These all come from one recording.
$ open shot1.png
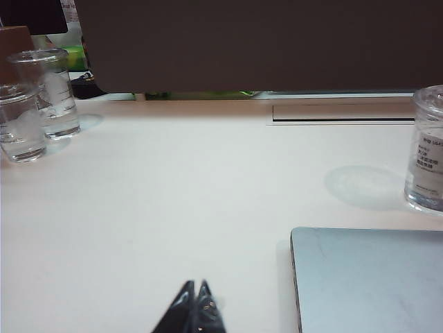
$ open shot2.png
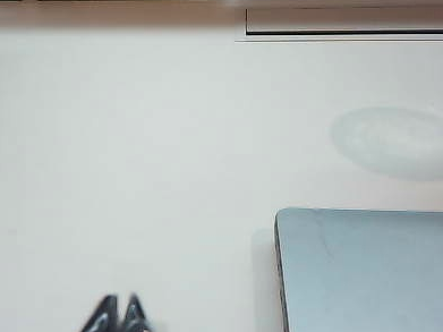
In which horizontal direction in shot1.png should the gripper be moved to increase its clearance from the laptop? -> left
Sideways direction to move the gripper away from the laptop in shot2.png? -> left
